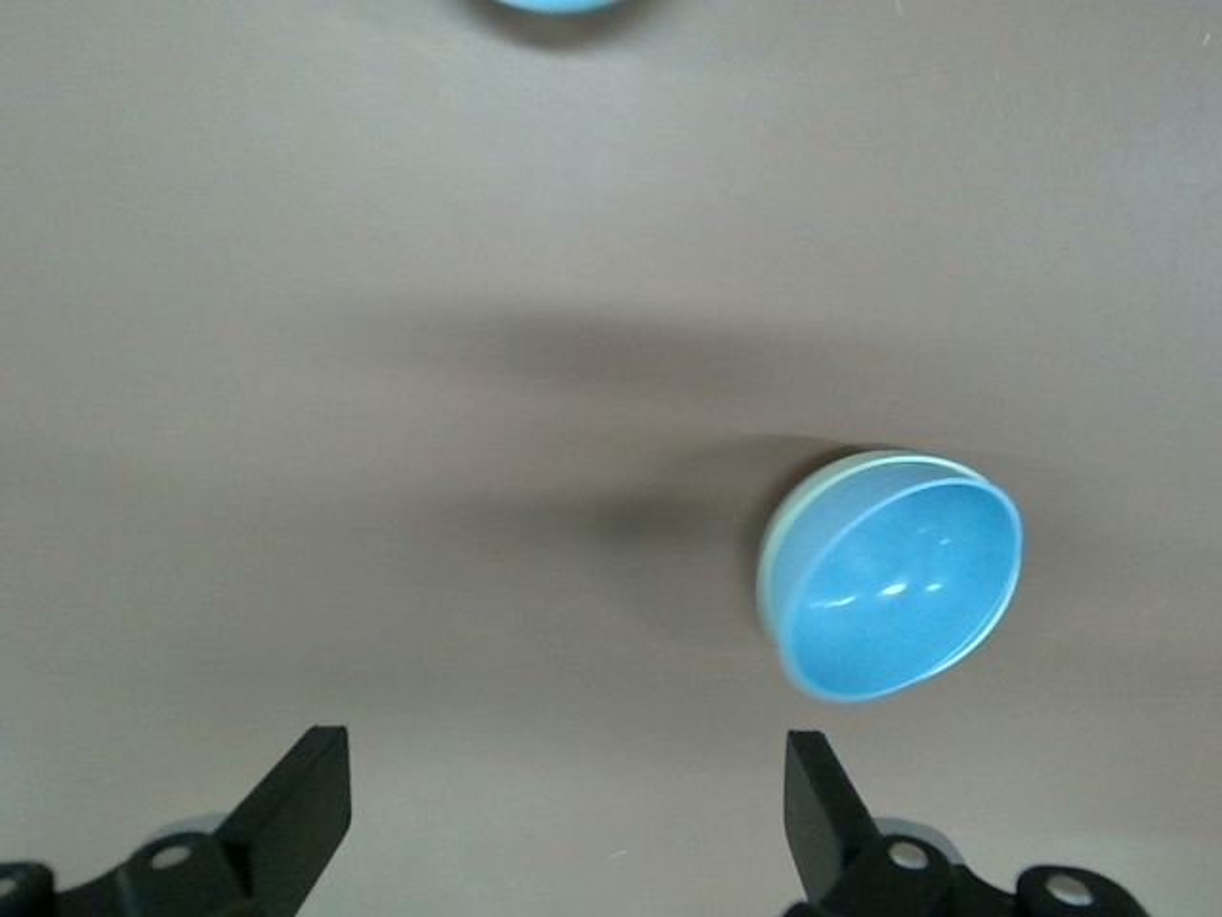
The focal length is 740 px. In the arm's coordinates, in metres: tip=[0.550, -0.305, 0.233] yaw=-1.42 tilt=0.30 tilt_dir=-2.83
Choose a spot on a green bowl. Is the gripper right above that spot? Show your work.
Green bowl: pixel (768, 581)
Going straight down, the gripper lands at: (571, 410)
Offset right in the picture ≈ 0.096 m
Offset up in the picture ≈ -0.076 m
Picture right, in the arm's axes = (cos(yaw), sin(yaw)) = (cos(-1.42), sin(-1.42)) = (0.150, -0.989)
Picture up, in the arm's axes = (-sin(yaw), cos(yaw)) = (0.989, 0.150)
Move = offset right * picture right + offset up * picture up = 0.096 * (0.150, -0.989) + (-0.076) * (0.989, 0.150) = (-0.061, -0.106) m
Goal = tip + move = (0.550, -0.305) + (-0.061, -0.106) = (0.489, -0.411) m
Distance to move = sqrt((-0.061)^2 + (-0.106)^2) = 0.122 m
Lined up (within 0.02 m)? 0.122 >= 0.02, so no
